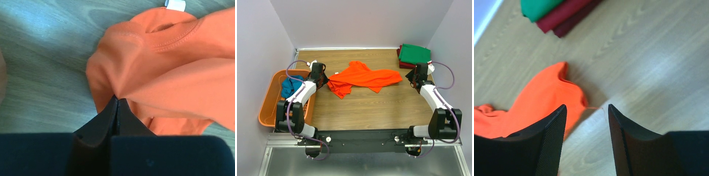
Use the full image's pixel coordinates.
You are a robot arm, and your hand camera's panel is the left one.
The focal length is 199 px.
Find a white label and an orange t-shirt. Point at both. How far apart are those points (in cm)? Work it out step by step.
White label: at (175, 4), depth ≈ 23.9 cm
Orange t-shirt: at (202, 68), depth ≈ 23.5 cm
Gap in the image plane ≈ 8.3 cm
Depth gap = 23.9 − 23.5 = 0.4 cm
Straight-line distance = √(gap in the image plane² + depth gap²) = √(8.3² + 0.4²) = 8.3 cm
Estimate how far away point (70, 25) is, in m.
0.214
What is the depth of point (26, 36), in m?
0.201
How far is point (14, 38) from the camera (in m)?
0.198
